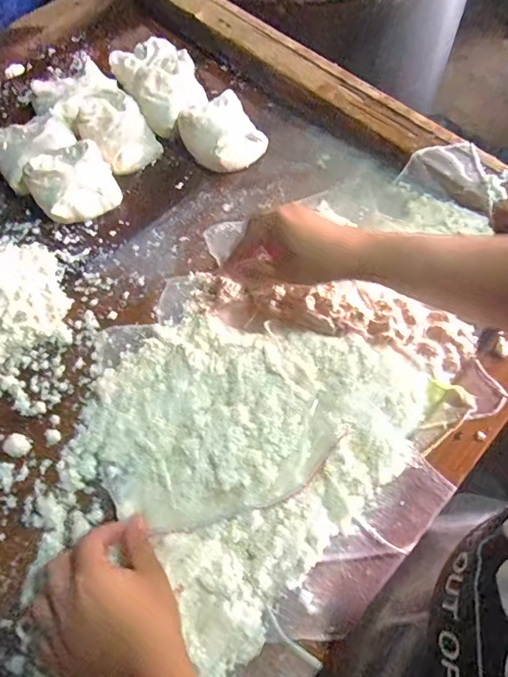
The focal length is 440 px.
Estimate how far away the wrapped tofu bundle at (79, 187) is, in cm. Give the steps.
Endpoints: (35, 201), (108, 165)
Real size ≈ 8.8 cm
Size in pixels = √((108 − 35)² + (201 − 165)²) = 81 px
Distance = focal length × real size ÷ size in pixels = 440 × 8.8 ÷ 81 = 47.8 cm
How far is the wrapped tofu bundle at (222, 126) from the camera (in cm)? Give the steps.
Endpoints: (194, 107), (240, 171)
Real size ≈ 9.0 cm
Size in pixels = √((240 − 194)² + (171 − 107)²) = 79 px
Distance = focal length × real size ÷ size in pixels = 440 × 9.0 ÷ 79 = 50.1 cm
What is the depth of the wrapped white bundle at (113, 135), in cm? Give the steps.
Endpoints: (88, 96), (135, 172)
Real size ≈ 10.3 cm
Size in pixels = √((135 − 88)² + (172 − 96)²) = 89 px
Distance = focal length × real size ÷ size in pixels = 440 × 10.3 ÷ 89 = 50.9 cm
